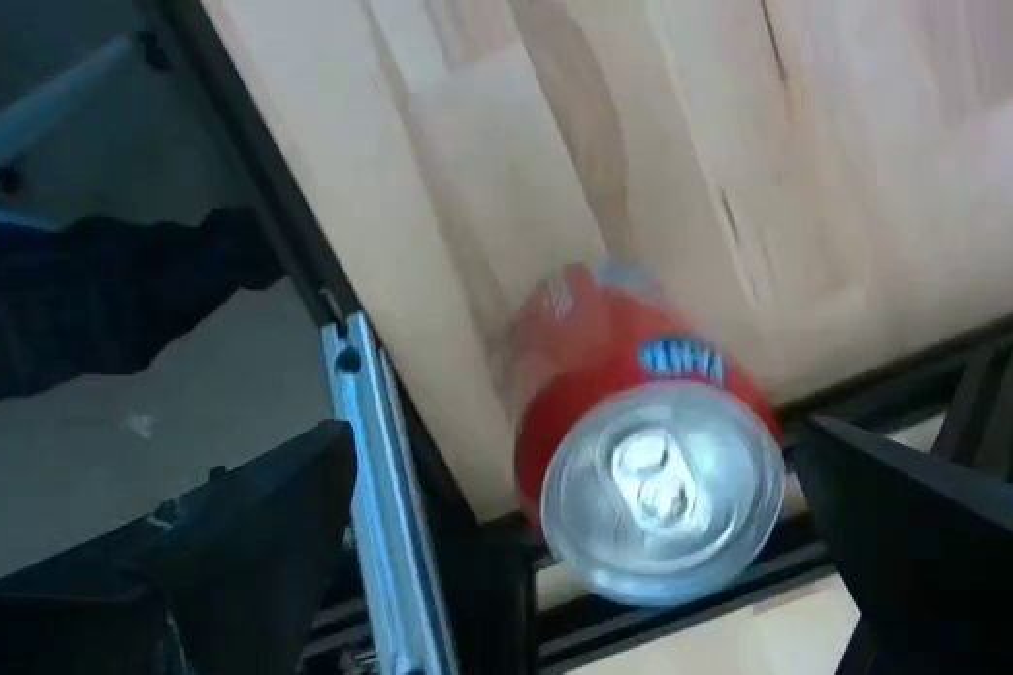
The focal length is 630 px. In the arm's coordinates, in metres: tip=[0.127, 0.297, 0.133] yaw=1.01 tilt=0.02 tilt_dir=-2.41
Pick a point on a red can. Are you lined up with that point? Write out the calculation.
Red can: at (643, 466)
Going straight down, the gripper lands at: (581, 375)
Offset right in the picture: about 0.014 m
Offset up in the picture: about -0.016 m
Picture right, in the arm's axes = (cos(yaw), sin(yaw)) = (cos(1.01), sin(1.01)) = (0.532, 0.847)
Picture up, in the arm's axes = (-sin(yaw), cos(yaw)) = (-0.847, 0.532)
Move = offset right * picture right + offset up * picture up = 0.014 * (0.532, 0.847) + (-0.016) * (-0.847, 0.532) = (0.021, 0.003) m
Target = tip + move = (0.127, 0.297) + (0.021, 0.003) = (0.148, 0.300) m
Distance to move = sqrt(0.021^2 + 0.003^2) = 0.021 m
Lined up (within 0.02 m)? 0.021 >= 0.02, so no
